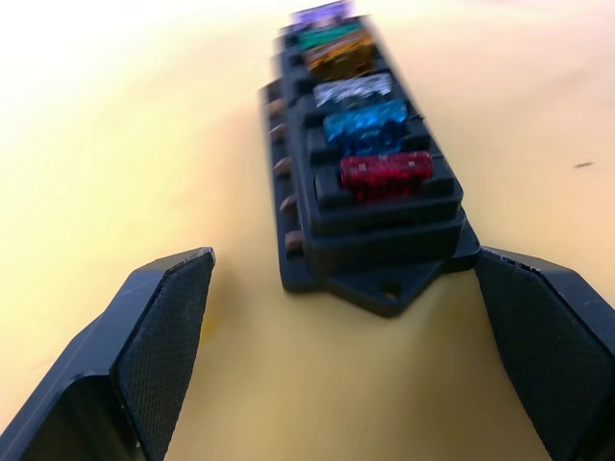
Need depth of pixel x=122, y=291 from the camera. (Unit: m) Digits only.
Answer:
0.07
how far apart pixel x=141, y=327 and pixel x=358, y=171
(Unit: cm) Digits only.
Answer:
6
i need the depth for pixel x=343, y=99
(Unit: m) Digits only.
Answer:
0.11
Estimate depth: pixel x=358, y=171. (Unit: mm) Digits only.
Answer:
90
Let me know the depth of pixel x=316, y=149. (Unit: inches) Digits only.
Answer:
4
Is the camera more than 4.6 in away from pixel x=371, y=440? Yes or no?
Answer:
No.
